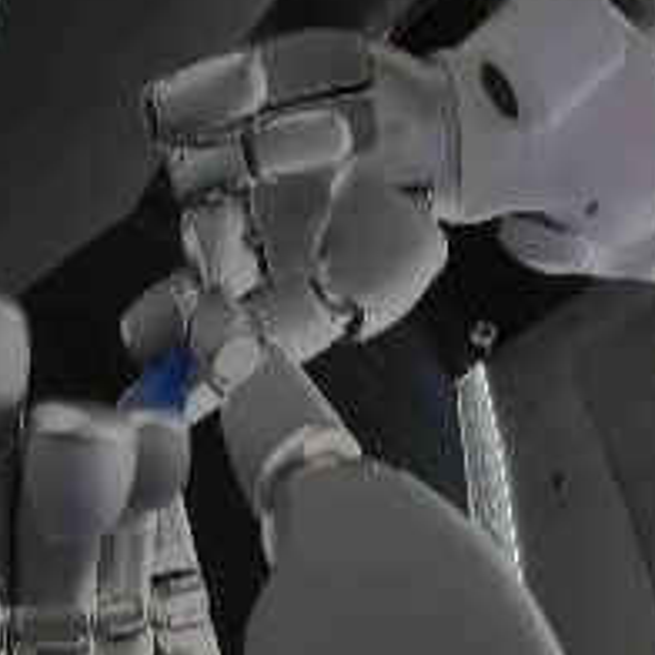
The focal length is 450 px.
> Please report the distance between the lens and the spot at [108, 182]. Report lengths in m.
0.478
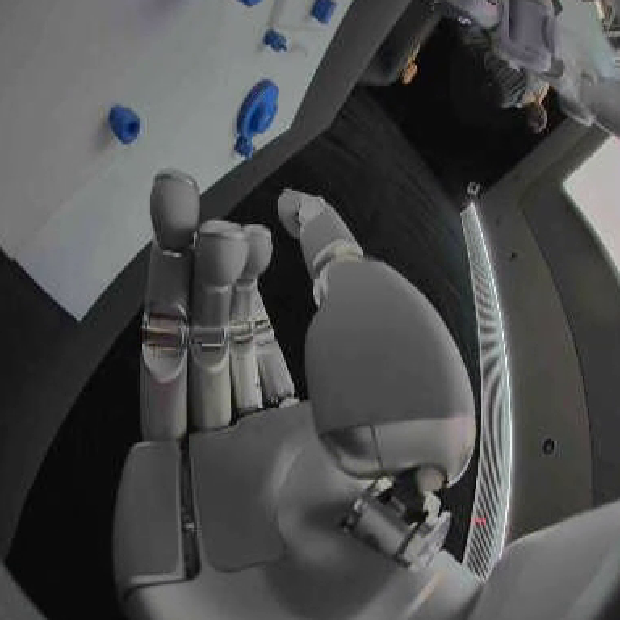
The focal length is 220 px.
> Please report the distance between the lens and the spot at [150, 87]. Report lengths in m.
0.075
